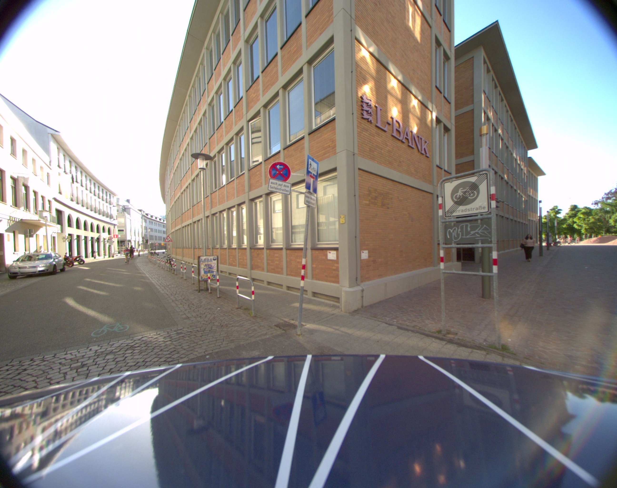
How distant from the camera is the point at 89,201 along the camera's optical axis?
40.1 m

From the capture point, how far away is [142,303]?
21.5 ft

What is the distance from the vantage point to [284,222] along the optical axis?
701 centimetres

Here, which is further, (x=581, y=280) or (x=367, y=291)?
(x=581, y=280)

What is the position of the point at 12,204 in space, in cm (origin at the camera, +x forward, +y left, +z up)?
(1608, 2209, 314)

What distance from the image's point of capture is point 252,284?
349 inches

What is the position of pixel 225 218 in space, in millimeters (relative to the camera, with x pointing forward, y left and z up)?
(10894, 4233, 1408)

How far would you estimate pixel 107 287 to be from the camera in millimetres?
9207

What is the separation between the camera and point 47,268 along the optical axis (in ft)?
43.0

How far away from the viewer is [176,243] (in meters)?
24.7

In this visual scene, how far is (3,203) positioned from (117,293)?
55.8 ft

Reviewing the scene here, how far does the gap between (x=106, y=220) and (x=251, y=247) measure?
60531 mm

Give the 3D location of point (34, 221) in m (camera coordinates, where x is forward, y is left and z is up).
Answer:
(19.87, 25.24, 2.33)

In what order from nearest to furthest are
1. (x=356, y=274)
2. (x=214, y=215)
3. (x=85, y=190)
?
(x=356, y=274) < (x=214, y=215) < (x=85, y=190)

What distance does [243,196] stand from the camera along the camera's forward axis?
928 cm

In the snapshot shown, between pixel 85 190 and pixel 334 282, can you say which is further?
pixel 85 190

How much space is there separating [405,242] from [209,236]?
1164 cm

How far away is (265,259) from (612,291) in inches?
420

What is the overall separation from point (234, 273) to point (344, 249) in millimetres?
6895

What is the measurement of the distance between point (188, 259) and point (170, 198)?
48.8 ft

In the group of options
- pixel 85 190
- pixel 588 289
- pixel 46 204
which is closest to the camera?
pixel 588 289

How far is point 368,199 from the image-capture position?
18.7 ft
